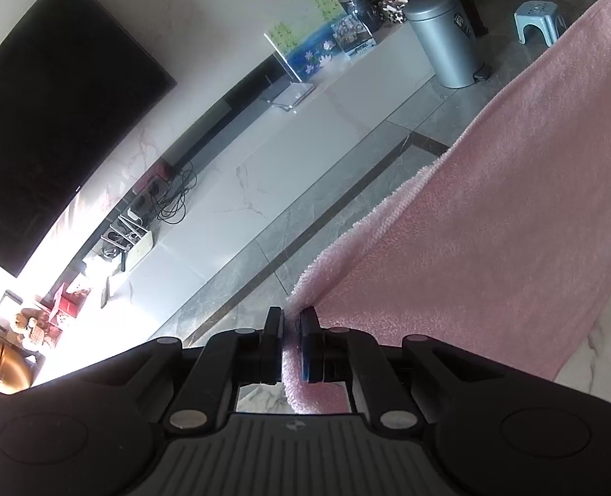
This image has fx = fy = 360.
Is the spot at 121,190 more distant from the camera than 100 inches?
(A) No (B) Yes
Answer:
(A)
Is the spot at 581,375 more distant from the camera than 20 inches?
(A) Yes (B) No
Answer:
(B)
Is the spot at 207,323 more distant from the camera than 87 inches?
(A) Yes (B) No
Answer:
(B)
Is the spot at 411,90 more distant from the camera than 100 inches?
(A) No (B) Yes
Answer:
(A)
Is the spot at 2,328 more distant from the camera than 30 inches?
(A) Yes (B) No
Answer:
(A)
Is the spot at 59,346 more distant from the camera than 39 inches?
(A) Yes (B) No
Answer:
(A)
